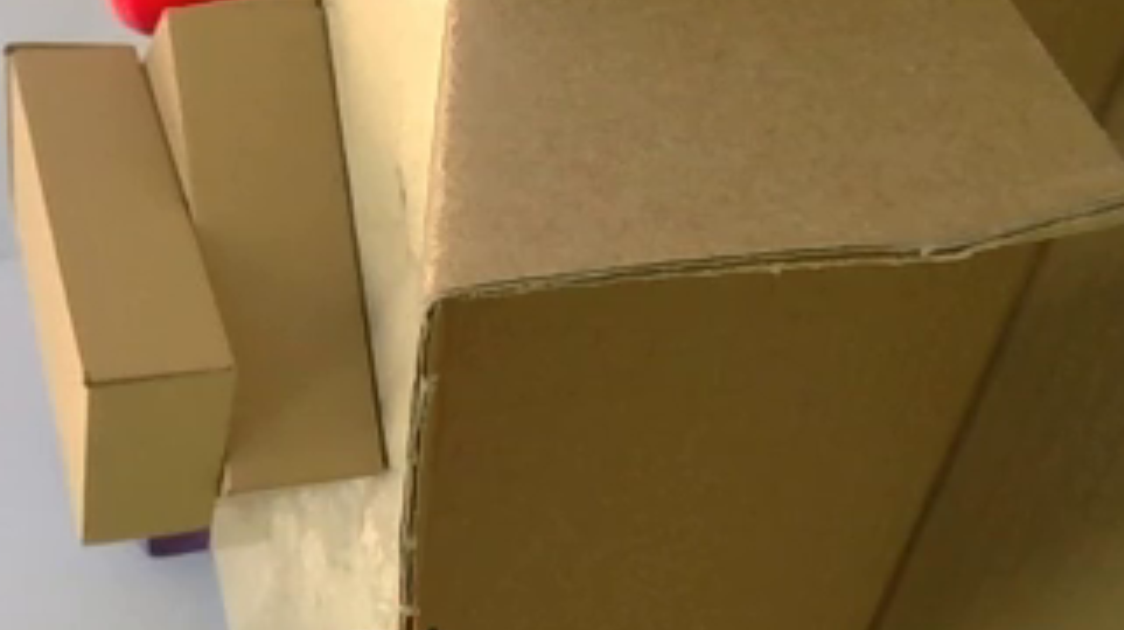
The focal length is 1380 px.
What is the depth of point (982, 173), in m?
0.108
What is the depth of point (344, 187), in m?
0.525
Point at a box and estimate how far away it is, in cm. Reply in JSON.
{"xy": [138, 362], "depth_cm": 45.5}
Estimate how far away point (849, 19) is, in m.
0.124
